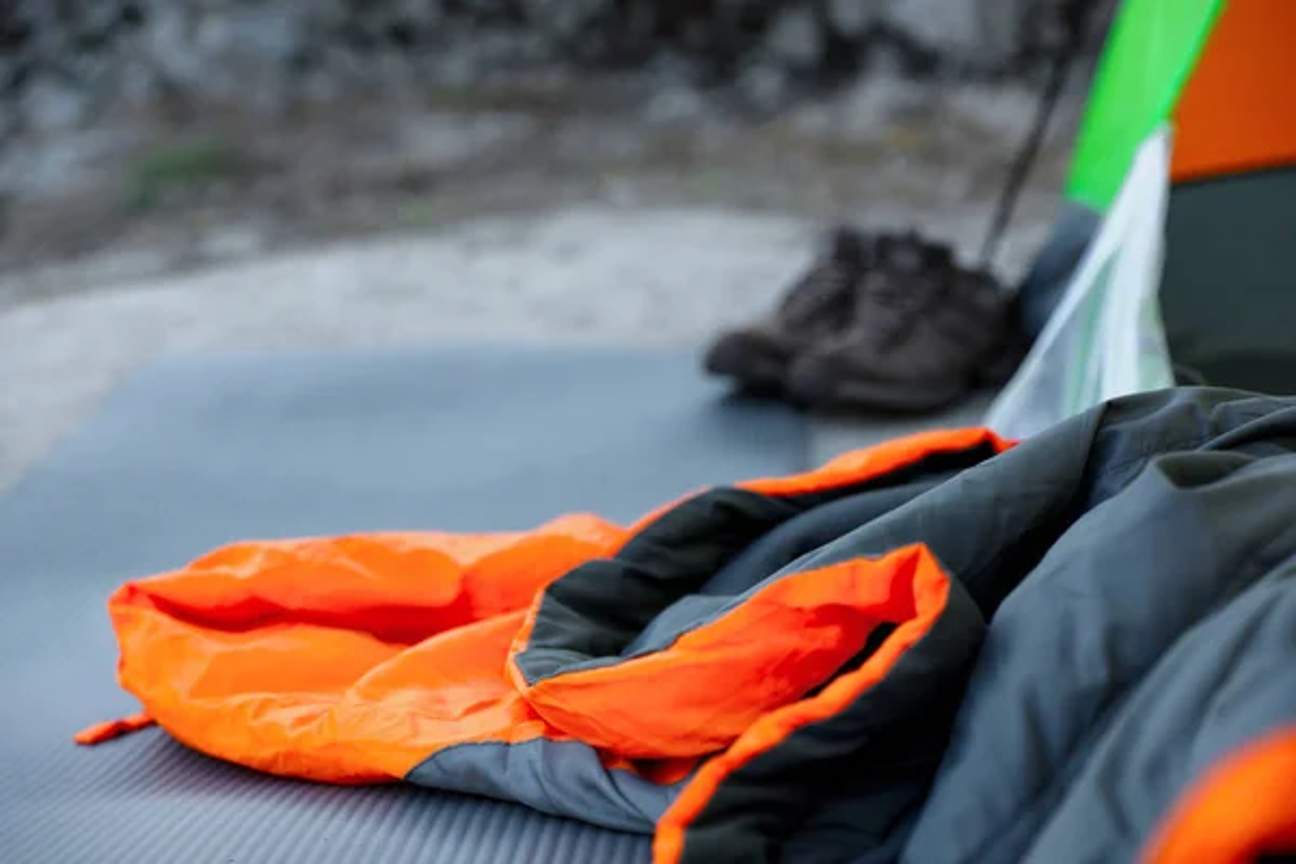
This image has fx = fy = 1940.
depth at the brown leather boot @ x=912, y=335: 7 feet
